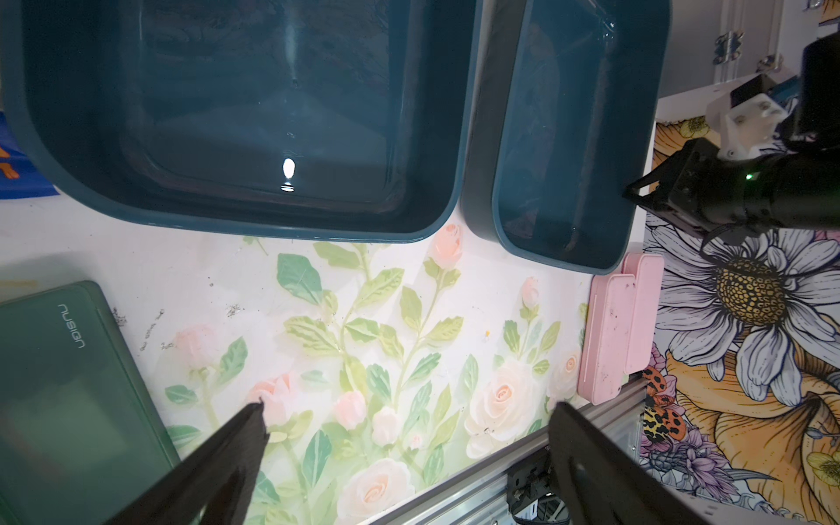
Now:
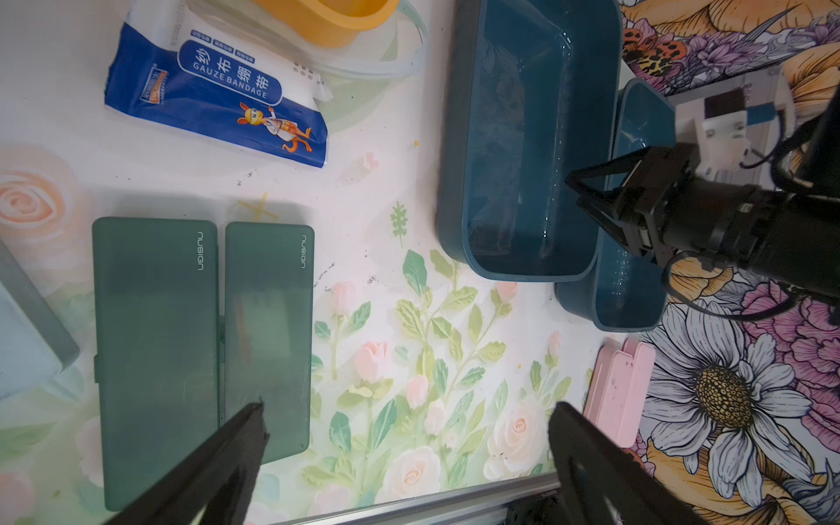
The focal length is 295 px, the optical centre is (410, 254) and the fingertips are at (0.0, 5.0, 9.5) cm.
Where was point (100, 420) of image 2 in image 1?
out of view
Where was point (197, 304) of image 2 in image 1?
out of view
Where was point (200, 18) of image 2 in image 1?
out of view
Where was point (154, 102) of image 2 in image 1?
out of view
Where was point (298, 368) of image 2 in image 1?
[153, 455]
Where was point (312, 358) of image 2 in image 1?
[177, 432]
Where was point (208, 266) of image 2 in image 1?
out of view
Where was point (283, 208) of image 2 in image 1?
[39, 267]
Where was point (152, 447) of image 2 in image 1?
out of view
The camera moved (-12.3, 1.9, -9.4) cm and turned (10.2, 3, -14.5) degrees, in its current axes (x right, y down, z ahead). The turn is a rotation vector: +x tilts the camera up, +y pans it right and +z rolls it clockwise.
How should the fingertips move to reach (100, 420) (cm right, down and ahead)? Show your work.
Match in image 1: out of view, so can't triangulate
Estimated depth ≈ 19.8 cm
Right of the camera ≈ -20.9 cm
Down from the camera ≈ 10.5 cm
From the fingertips = (right, down, depth) - fingertips = (-20.9, 10.5, 19.8) - (0.0, 5.0, 9.5) = (-20.9, 5.5, 10.3) cm
If I closed now, would that point be between the fingertips? no
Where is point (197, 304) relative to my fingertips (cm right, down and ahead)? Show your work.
Match in image 1: out of view, so can't triangulate
Estimated depth ≈ 21.9 cm
Right of the camera ≈ -15.8 cm
Down from the camera ≈ 3.5 cm
From the fingertips = (right, down, depth) - fingertips = (-15.8, 3.5, 21.9) - (0.0, 5.0, 9.5) = (-15.8, -1.5, 12.4) cm
If I closed now, would that point be between the fingertips? no
